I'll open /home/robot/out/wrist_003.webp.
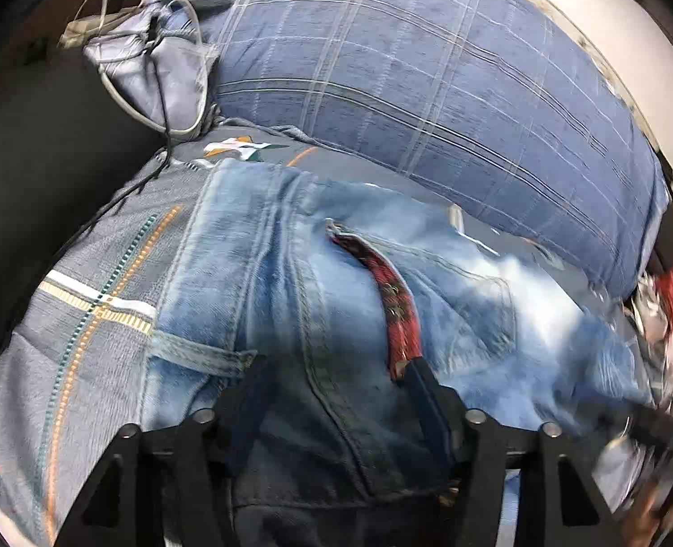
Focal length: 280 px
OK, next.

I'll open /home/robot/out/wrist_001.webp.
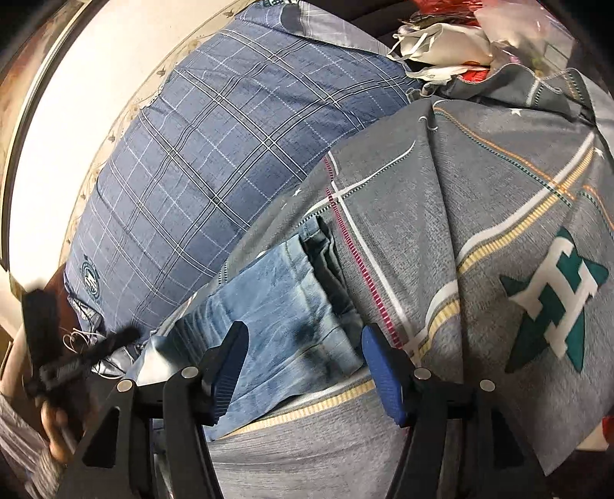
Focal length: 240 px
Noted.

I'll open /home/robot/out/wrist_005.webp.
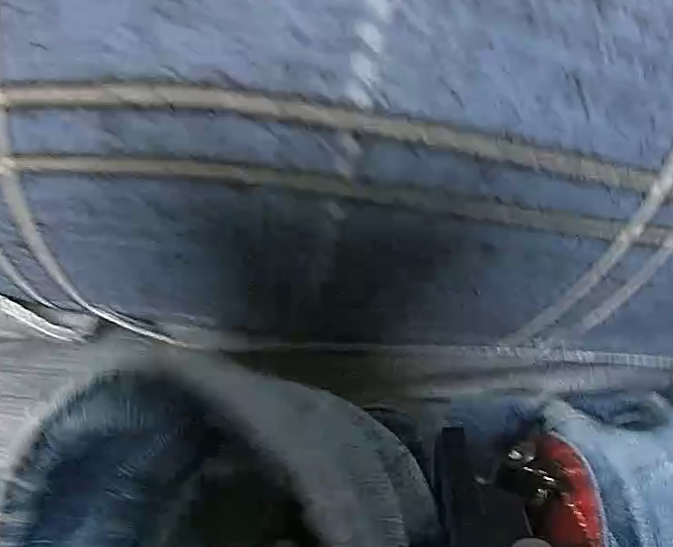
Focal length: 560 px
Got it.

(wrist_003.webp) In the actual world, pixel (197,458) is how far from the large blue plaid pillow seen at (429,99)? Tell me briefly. Approximately 41.2cm.
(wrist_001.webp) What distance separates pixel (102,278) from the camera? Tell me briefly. Around 58.6cm.
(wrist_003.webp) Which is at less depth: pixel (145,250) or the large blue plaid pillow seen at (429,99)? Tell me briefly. Closer: pixel (145,250)
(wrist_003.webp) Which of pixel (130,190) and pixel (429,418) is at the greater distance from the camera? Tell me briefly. Pixel (130,190), I'd say.
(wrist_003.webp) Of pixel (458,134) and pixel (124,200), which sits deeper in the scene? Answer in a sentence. Pixel (458,134) is the farther one.
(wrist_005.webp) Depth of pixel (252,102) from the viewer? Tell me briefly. 8.5cm or so.
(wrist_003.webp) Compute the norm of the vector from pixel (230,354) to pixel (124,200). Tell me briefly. Somewhere around 19.2cm.
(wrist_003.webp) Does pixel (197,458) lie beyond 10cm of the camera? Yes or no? no
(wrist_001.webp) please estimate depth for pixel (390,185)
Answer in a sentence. It's 25.9cm away.
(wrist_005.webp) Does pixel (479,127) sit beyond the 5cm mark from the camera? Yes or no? yes
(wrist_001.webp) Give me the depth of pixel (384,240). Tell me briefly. Roughly 22.5cm.
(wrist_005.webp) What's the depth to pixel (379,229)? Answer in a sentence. The camera is 10.8cm from pixel (379,229).
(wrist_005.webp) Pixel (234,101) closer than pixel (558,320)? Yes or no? yes
